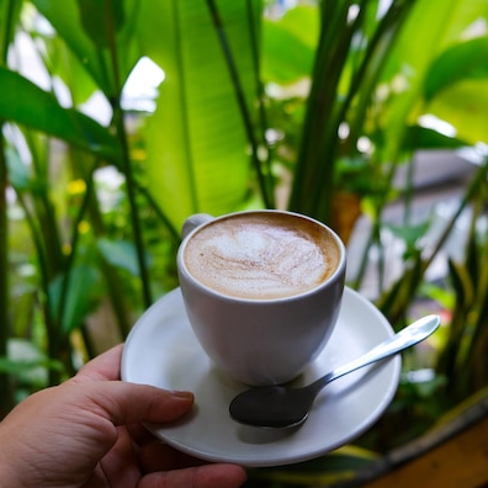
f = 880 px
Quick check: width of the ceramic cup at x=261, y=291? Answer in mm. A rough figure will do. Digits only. 91
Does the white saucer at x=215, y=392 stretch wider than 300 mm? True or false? false
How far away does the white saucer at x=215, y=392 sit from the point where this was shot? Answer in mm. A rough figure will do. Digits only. 483
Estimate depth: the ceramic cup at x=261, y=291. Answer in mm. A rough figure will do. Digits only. 442
